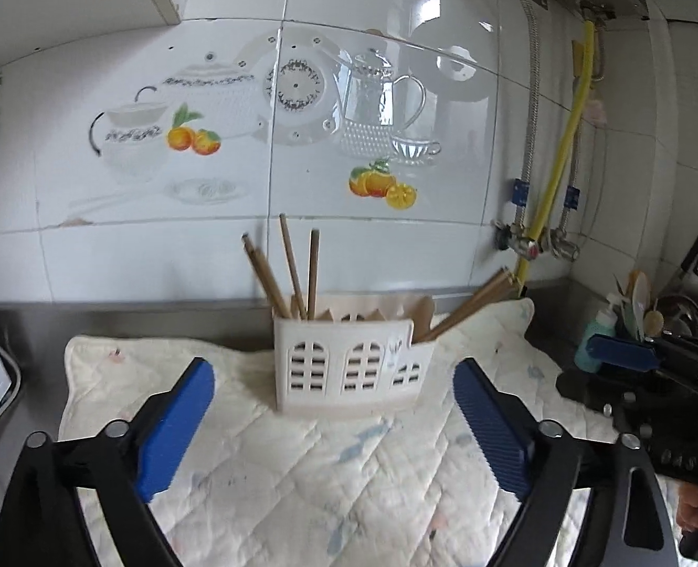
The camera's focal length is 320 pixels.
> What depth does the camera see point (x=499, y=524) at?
23.9 cm
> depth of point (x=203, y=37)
26.4 cm
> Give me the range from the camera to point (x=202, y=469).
27.7 cm
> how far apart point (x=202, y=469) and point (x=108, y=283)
26.4 cm
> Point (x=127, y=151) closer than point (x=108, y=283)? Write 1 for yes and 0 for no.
1
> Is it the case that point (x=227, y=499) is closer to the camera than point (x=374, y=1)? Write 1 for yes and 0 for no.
1
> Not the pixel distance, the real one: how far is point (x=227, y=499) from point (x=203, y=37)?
49.9 cm
